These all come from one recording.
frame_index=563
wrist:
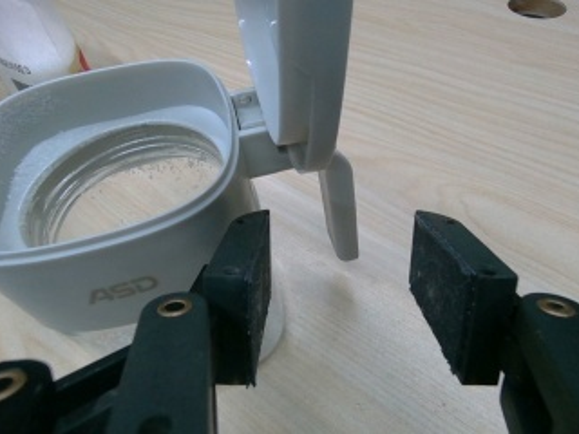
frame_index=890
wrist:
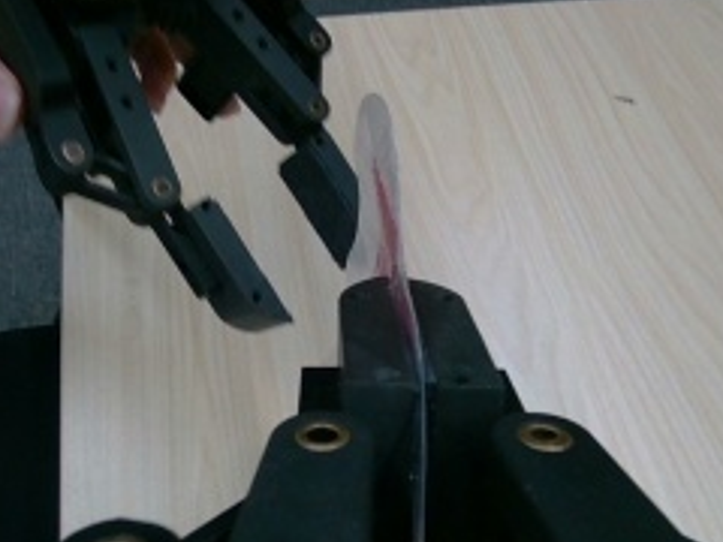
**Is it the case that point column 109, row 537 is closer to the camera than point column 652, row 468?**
yes

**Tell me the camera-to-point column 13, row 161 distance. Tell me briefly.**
The camera is 1.138 metres from point column 13, row 161.

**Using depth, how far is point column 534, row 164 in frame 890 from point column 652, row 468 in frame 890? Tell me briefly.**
About 0.198 metres apart.

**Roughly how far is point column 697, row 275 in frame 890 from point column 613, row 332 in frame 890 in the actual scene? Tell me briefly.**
About 0.072 metres.

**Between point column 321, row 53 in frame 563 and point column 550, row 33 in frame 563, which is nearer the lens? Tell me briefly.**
Point column 321, row 53 in frame 563, it seems.

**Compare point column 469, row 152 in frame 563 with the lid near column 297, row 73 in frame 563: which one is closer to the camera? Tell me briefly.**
The lid near column 297, row 73 in frame 563.

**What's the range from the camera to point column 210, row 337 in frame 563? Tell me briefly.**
Roughly 0.062 metres.

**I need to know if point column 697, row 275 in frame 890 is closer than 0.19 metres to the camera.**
no

